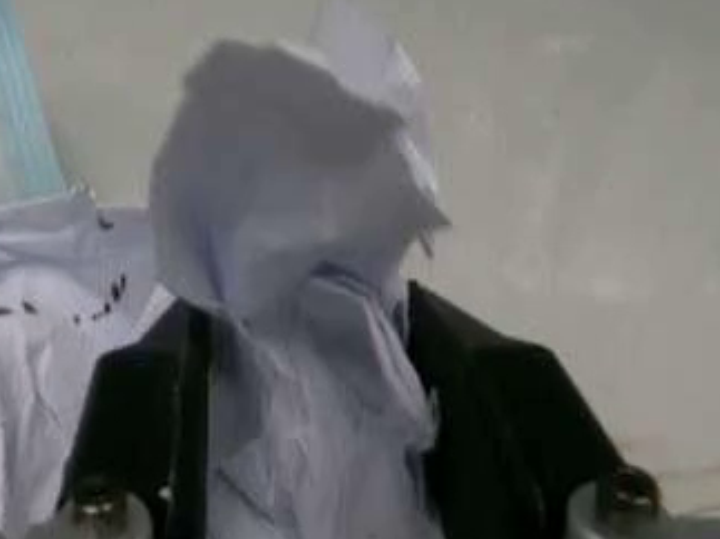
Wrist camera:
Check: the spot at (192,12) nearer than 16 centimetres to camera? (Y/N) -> N
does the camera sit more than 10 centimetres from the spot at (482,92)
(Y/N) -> Y
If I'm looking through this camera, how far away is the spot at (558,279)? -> 18.7 centimetres
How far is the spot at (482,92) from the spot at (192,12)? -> 10.5 centimetres
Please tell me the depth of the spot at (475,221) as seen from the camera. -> 19.9 centimetres
